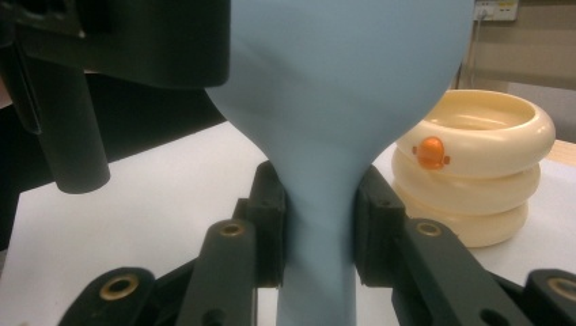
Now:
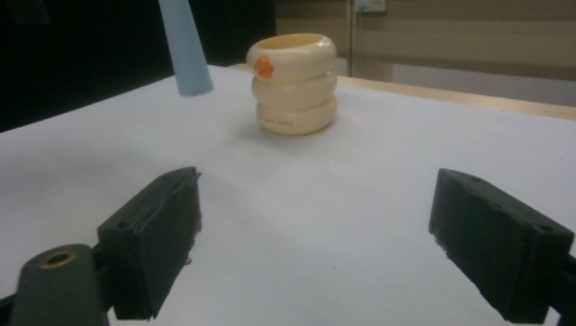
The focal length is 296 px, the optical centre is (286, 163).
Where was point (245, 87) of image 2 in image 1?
hidden
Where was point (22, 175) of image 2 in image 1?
[105, 242]
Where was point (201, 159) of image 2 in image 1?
hidden
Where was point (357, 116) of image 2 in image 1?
[554, 219]
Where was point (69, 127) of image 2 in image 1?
[160, 170]
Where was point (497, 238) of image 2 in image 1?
on the gripper
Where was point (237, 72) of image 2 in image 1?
hidden
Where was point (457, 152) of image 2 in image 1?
out of view
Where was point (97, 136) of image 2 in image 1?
[186, 190]
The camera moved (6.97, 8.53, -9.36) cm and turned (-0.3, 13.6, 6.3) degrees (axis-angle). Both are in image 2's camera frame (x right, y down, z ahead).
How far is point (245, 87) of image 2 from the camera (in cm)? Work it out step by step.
Match in image 1: hidden, so can't triangulate
Depth by eye ~ 51.1 cm
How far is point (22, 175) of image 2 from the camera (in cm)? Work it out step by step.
Match in image 1: (105, 242)
Lens distortion: small
With the camera's turn undone = (105, 242) rotated by (0.3, -13.6, -6.3) degrees = (3, 284)
Shift in y = 284 - 175 = 109 px
Pixels from centre = 284 - 163 = 121 px
Depth = (focal length * move down - pixels from centre * move ahead) / shift = (296 * 8.53 - 121 * (-9.36)) / 109 = (2524.88 - (-1132.56)) / 109 = 3657.44 / 109 = 33.6 cm
